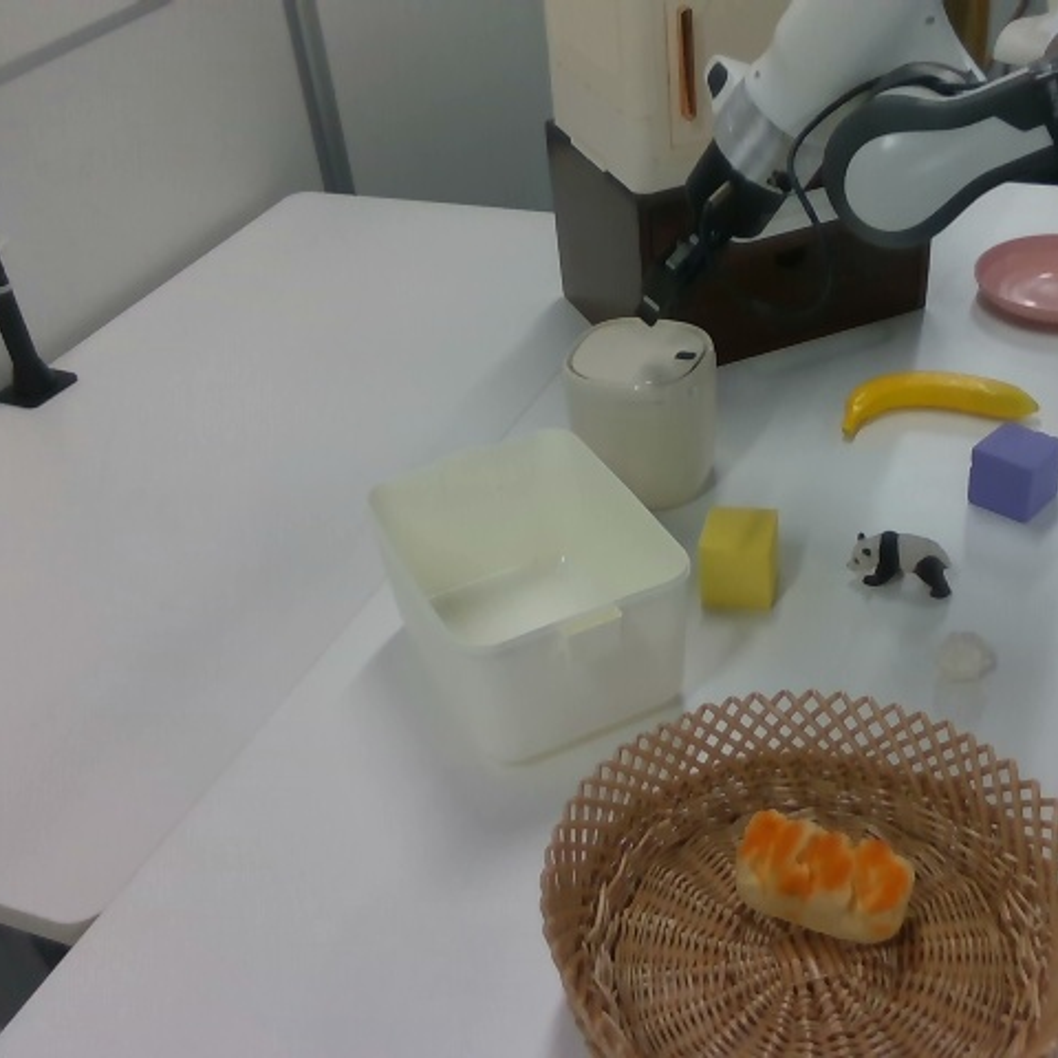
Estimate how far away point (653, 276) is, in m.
1.09
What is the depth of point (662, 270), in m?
1.08
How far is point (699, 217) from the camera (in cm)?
106.3
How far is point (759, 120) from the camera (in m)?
0.99
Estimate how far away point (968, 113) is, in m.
0.87
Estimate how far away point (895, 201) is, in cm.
89.7
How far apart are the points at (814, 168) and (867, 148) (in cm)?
13.8
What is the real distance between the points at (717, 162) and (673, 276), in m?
0.10
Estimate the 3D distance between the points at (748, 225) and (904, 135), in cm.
20.3
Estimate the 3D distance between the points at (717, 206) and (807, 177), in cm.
7.3
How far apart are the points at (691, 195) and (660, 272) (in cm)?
6.5
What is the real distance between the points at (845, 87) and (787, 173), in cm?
8.1
